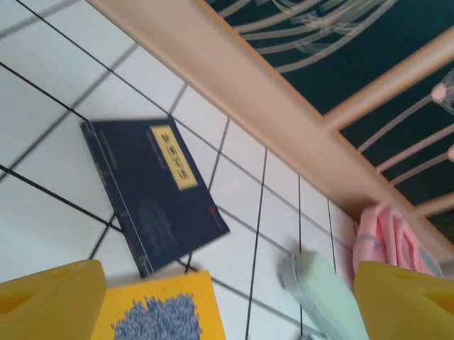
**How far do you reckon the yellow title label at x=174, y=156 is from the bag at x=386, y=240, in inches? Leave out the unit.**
17.7

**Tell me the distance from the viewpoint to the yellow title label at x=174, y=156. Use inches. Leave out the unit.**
14.5

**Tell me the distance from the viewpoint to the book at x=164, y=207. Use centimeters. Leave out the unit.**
32.3

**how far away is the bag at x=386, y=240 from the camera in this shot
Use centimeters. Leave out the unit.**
54.4

